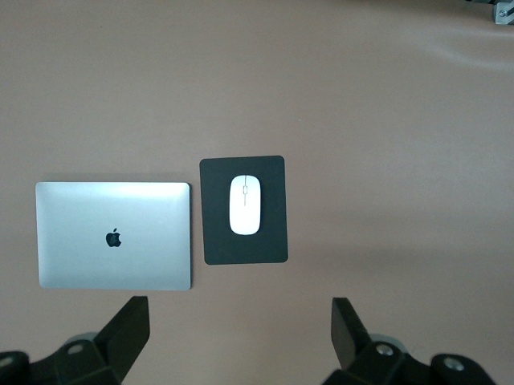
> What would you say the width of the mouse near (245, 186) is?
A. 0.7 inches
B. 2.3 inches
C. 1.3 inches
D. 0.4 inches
B
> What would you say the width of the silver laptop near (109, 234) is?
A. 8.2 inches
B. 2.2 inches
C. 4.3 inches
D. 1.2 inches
A
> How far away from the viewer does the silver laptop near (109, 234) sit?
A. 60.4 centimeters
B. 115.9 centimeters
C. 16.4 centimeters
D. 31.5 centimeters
A
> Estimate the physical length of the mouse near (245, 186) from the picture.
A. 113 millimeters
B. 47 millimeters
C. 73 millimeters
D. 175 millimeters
A
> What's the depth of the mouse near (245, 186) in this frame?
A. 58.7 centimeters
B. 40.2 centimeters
A
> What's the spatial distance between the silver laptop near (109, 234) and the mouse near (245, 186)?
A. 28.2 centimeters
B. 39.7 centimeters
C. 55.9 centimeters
A
